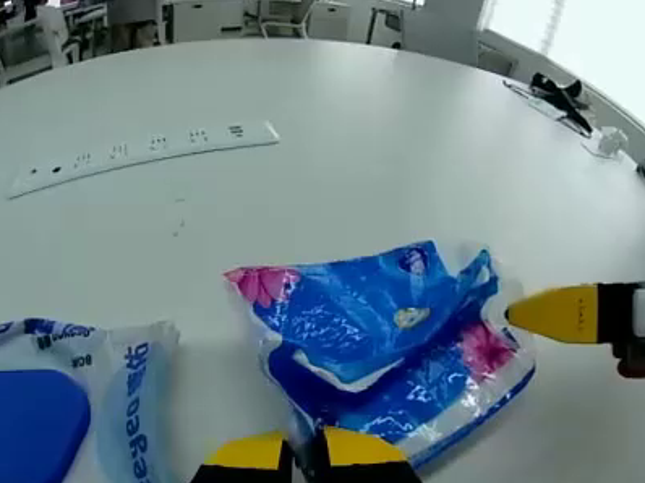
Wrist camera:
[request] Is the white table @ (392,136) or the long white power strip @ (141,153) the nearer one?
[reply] The long white power strip.
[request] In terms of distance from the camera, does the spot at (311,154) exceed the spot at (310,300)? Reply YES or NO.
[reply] YES
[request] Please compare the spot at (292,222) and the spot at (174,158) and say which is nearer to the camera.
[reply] I'd say the spot at (292,222).
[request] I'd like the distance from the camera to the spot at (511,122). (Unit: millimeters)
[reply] Looks like 612 mm.
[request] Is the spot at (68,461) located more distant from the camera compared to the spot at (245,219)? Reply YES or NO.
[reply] NO
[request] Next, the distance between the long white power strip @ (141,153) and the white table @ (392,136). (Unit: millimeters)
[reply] About 285 mm.
